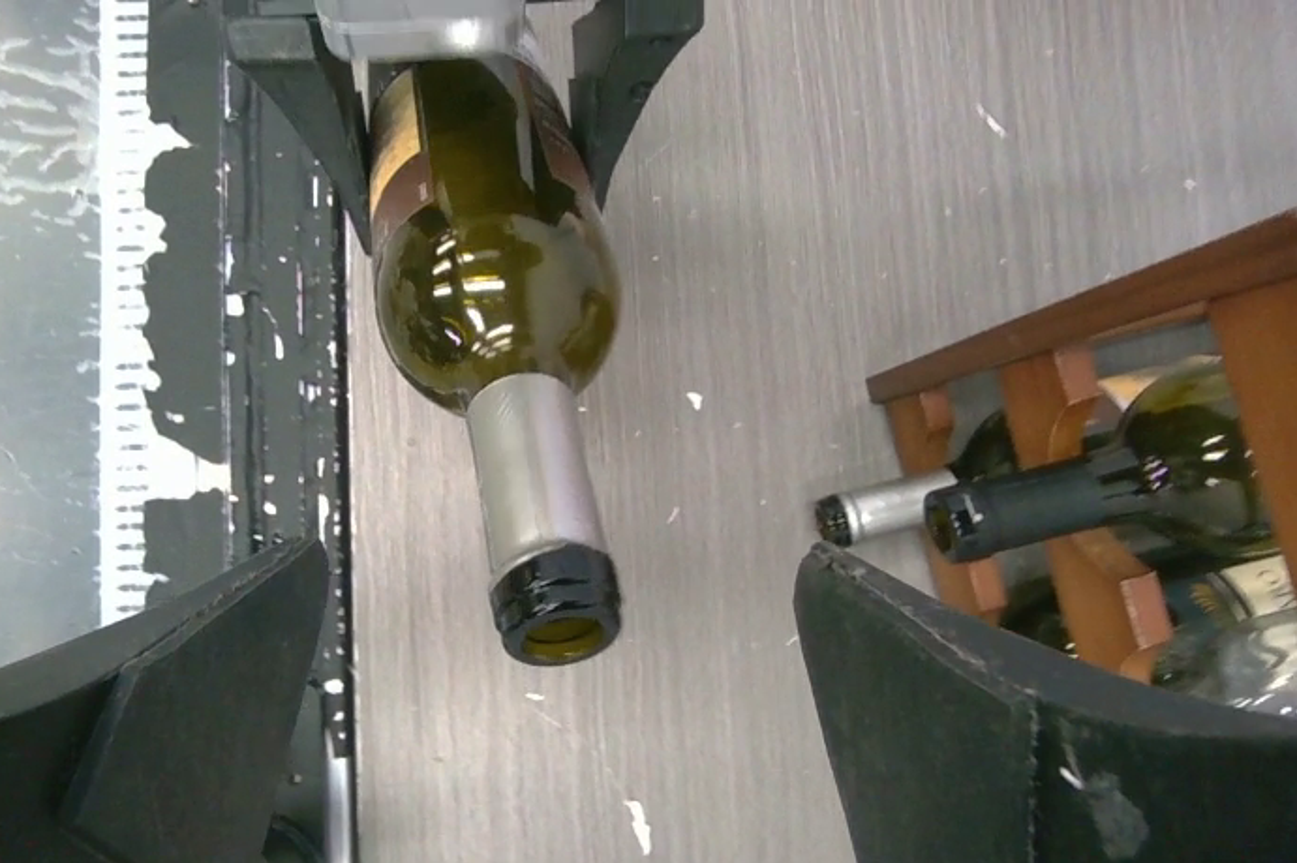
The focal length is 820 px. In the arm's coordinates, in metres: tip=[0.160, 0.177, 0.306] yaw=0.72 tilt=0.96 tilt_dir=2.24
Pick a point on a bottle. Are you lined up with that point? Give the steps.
Bottle: pixel (494, 257)
Going straight down, the gripper lands at: (547, 554)
Offset right in the image ~ -0.013 m
Offset up in the image ~ 0.076 m
Image right, in the arm's axes = (cos(yaw), sin(yaw)) = (cos(0.72), sin(0.72)) = (0.752, 0.659)
Image up, in the arm's axes = (-sin(yaw), cos(yaw)) = (-0.659, 0.752)
Move = offset right * image right + offset up * image up = -0.013 * (0.752, 0.659) + 0.076 * (-0.659, 0.752) = (-0.060, 0.049) m
Target = tip + move = (0.160, 0.177) + (-0.060, 0.049) = (0.100, 0.226) m
Distance to move = sqrt((-0.060)**2 + 0.049**2) = 0.077 m
Lined up (within 0.02 m)? 0.077 >= 0.02, so no
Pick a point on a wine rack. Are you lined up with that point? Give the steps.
Wine rack: pixel (1279, 280)
Going straight down, the gripper lands at: (547, 554)
Offset right in the image ~ 0.190 m
Offset up in the image ~ 0.070 m
Image right, in the arm's axes = (cos(yaw), sin(yaw)) = (cos(0.72), sin(0.72)) = (0.752, 0.659)
Image up, in the arm's axes = (-sin(yaw), cos(yaw)) = (-0.659, 0.752)
Move = offset right * image right + offset up * image up = 0.190 * (0.752, 0.659) + 0.070 * (-0.659, 0.752) = (0.097, 0.178) m
Target = tip + move = (0.160, 0.177) + (0.097, 0.178) = (0.257, 0.355) m
Distance to move = sqrt(0.097**2 + 0.178**2) = 0.203 m
Lined up (within 0.02 m)? 0.203 >= 0.02, so no
